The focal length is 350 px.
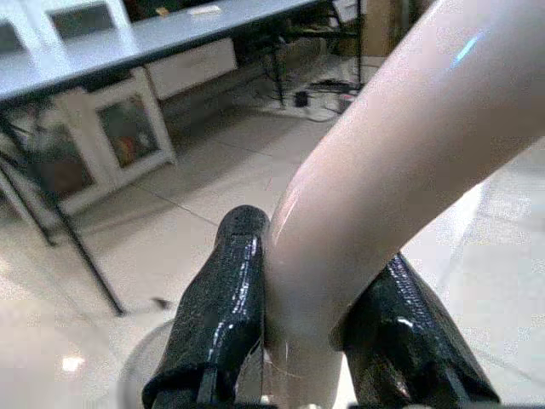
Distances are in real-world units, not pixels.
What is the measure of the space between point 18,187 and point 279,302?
1.411 m

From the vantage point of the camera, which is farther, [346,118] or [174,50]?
[174,50]

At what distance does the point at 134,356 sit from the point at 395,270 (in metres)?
0.686

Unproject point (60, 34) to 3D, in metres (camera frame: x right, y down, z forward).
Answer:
(-0.719, -0.570, 1.180)

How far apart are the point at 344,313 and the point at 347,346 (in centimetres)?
1.1

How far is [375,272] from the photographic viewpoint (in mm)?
61

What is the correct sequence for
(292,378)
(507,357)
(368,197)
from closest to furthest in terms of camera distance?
(368,197) < (292,378) < (507,357)

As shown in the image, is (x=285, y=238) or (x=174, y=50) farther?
(x=174, y=50)

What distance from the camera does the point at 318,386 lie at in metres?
0.085

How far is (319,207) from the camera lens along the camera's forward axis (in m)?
0.057

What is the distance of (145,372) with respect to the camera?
0.654 metres

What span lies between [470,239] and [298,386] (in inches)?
43.27

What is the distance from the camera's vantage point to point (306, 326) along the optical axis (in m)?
0.068

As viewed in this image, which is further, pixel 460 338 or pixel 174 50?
pixel 174 50

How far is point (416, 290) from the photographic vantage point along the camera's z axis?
0.202ft

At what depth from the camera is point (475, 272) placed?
922 mm

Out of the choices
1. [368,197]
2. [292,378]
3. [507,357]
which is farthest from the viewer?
[507,357]

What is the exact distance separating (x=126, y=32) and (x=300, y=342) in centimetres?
130.2

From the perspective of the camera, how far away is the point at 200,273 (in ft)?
0.229

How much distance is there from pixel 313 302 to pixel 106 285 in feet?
3.263

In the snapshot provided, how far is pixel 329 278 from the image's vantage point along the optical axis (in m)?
0.060

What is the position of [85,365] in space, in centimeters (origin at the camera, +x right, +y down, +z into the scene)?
(-47.1, 42.1, 88.0)

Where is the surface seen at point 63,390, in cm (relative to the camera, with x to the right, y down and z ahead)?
(-50.4, 46.2, 84.3)
